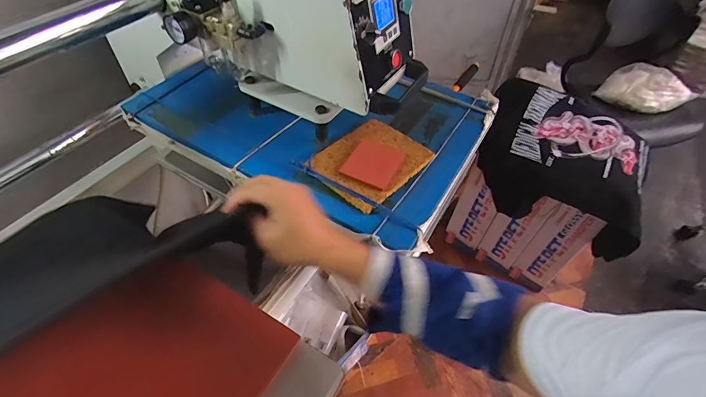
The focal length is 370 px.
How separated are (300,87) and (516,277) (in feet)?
4.84

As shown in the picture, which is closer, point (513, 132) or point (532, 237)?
point (513, 132)

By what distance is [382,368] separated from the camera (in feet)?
4.49

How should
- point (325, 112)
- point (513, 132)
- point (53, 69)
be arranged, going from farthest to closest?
point (513, 132) → point (53, 69) → point (325, 112)

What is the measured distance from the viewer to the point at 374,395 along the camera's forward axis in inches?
52.64

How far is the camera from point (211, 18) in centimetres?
53.8

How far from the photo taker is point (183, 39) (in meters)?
0.54

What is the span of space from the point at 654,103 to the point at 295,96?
169.3cm

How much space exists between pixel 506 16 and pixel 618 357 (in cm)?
172.9

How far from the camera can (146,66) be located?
0.84 m

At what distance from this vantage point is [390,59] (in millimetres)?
557

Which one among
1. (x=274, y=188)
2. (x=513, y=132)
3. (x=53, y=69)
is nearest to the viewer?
(x=274, y=188)

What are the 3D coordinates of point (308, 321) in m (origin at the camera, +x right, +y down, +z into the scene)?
(-0.142, 0.391, 1.171)

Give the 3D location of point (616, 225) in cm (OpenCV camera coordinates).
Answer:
(84.8, 8.7, 118.5)

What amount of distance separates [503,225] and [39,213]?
149.1 cm

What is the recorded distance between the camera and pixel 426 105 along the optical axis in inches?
28.73

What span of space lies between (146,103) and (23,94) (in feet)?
1.12

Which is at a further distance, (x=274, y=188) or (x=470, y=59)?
(x=470, y=59)

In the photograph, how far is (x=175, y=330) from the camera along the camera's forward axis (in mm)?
621

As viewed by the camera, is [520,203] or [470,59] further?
[470,59]

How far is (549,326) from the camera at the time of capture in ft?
1.07

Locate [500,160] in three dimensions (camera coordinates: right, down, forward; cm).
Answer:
(51.1, -13.1, 128.0)

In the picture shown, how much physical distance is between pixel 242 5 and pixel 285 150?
0.23 meters
